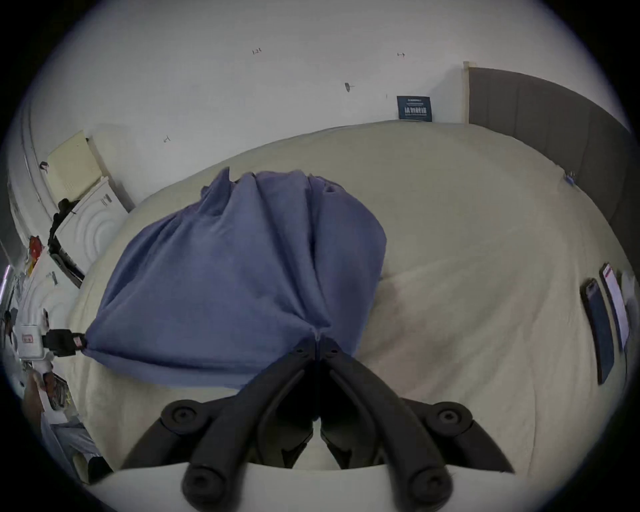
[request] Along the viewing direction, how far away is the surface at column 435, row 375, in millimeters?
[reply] From the lens, the surface at column 435, row 375 is about 104 mm away.
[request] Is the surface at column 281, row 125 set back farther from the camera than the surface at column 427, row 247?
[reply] Yes.
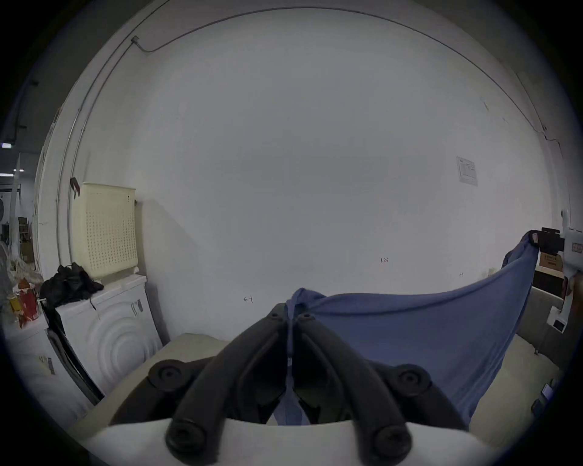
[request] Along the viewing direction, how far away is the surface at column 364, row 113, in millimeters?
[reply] From the lens, the surface at column 364, row 113 is about 673 mm away.
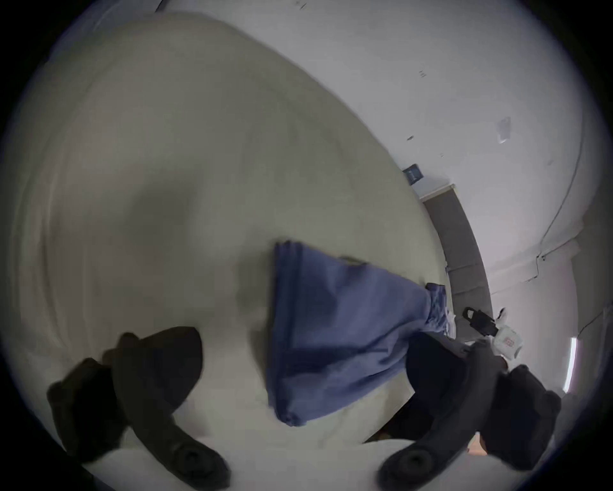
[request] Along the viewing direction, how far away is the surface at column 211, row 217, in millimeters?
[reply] From the lens, the surface at column 211, row 217 is about 119 mm away.
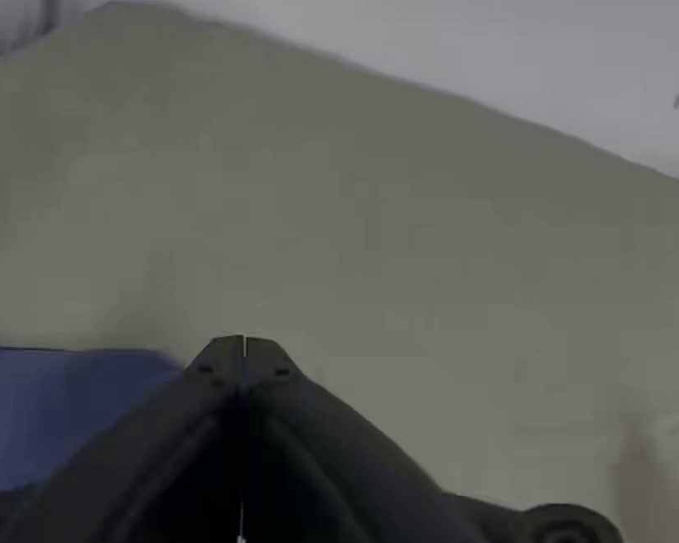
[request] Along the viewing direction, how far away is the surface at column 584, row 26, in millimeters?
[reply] From the lens, the surface at column 584, row 26 is about 897 mm away.
